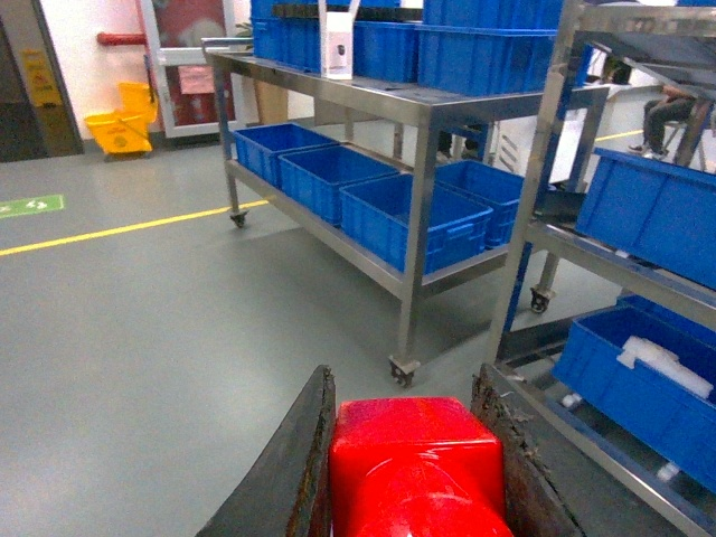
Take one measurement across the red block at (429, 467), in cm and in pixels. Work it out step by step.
True size ≈ 3.0 cm
Endpoints: (330, 467), (501, 467)
Size in pixels = 501 - 330 = 171 px
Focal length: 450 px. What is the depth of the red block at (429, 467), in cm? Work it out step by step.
Distance = focal length * true size / size in pixels = 450 * 3.0 / 171 = 7.9 cm
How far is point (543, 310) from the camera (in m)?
1.87
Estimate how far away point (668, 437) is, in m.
0.97
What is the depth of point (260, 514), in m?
0.06
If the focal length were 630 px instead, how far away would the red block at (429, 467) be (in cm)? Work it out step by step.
Distance = focal length * true size / size in pixels = 630 * 3.0 / 171 = 11.1 cm
